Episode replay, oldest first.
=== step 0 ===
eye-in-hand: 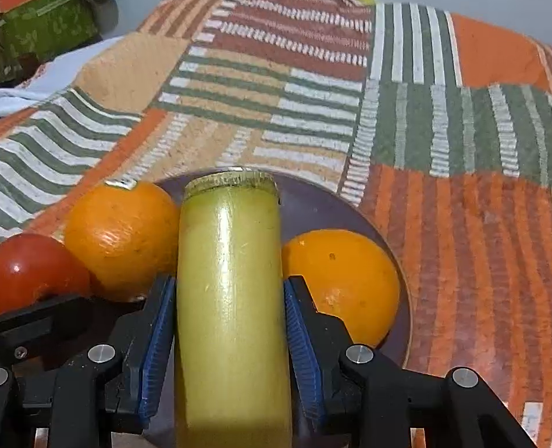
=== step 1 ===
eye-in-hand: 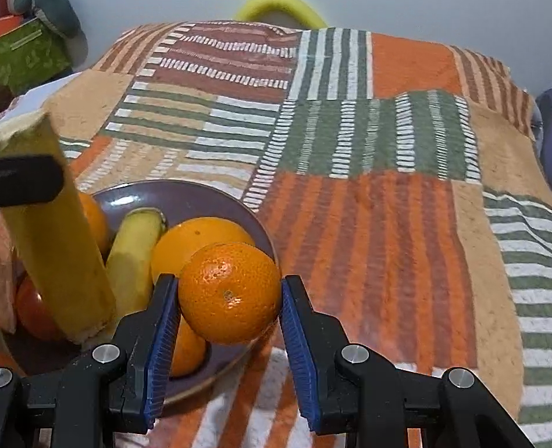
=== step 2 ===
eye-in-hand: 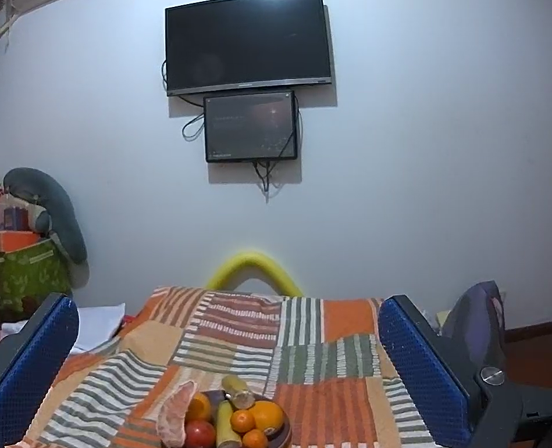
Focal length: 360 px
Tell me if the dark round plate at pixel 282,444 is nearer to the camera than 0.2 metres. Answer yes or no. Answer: no
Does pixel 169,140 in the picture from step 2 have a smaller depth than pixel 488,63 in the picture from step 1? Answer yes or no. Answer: no
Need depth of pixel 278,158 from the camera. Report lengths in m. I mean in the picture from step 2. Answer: about 1.47 metres
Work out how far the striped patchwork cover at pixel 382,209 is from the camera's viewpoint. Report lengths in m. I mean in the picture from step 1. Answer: about 0.28 metres
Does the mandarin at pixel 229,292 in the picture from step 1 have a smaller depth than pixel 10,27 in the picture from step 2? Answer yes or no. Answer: yes
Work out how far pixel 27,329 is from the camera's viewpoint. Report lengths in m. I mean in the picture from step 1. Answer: about 0.17 metres
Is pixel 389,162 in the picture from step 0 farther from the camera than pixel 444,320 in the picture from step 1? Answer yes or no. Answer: yes
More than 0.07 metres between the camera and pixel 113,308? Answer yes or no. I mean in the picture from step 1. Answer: yes
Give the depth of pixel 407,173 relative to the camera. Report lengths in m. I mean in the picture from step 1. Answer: about 0.30 metres
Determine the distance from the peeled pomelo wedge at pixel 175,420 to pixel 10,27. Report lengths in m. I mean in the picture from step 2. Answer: about 2.40 metres
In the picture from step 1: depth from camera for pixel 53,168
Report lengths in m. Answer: about 0.11 metres
